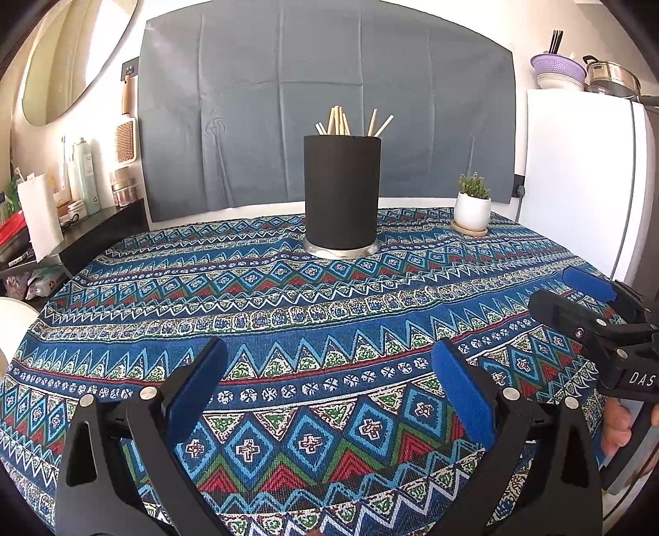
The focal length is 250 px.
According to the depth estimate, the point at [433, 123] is 58.5 cm from the camera.
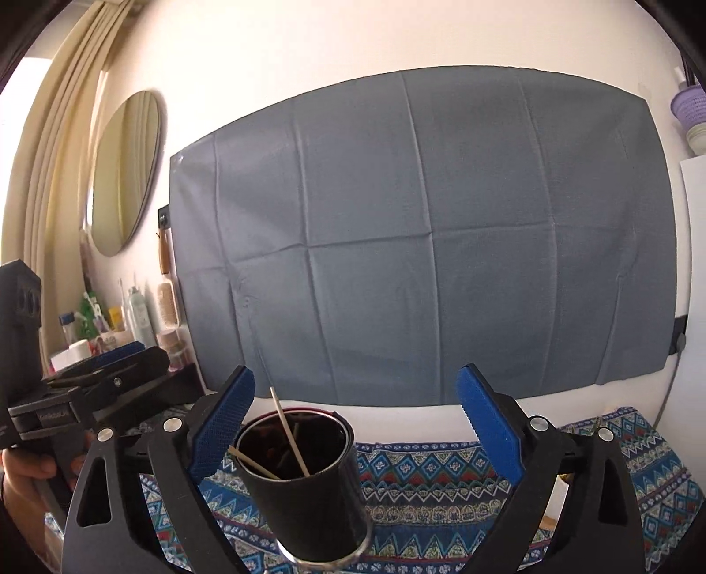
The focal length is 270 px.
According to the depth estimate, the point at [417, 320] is 43.2 cm from the camera.
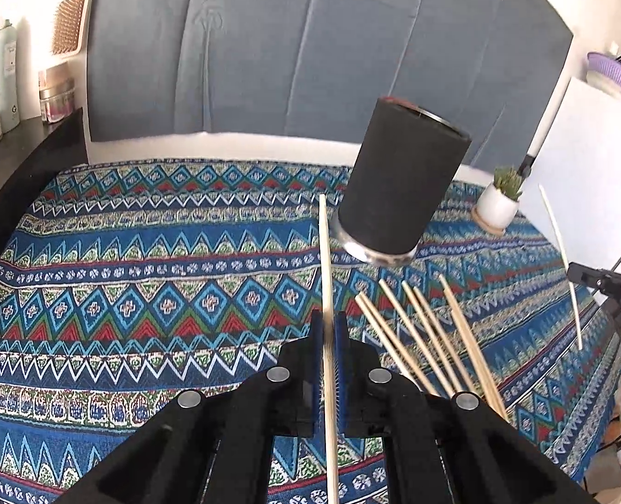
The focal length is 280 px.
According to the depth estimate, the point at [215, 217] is 31.3 cm from the camera.
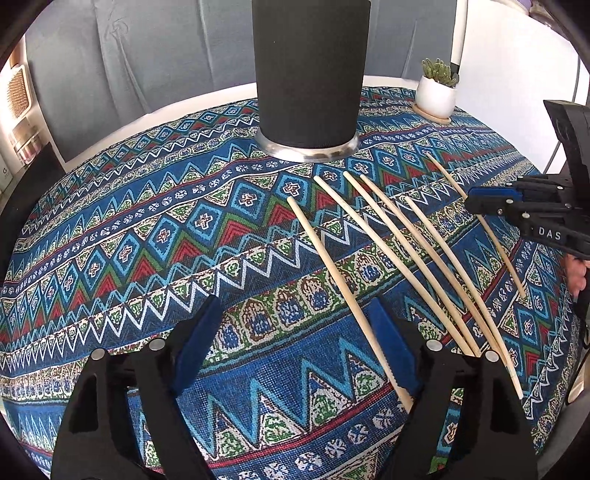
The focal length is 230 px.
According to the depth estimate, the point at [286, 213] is 16.6 cm from the camera.
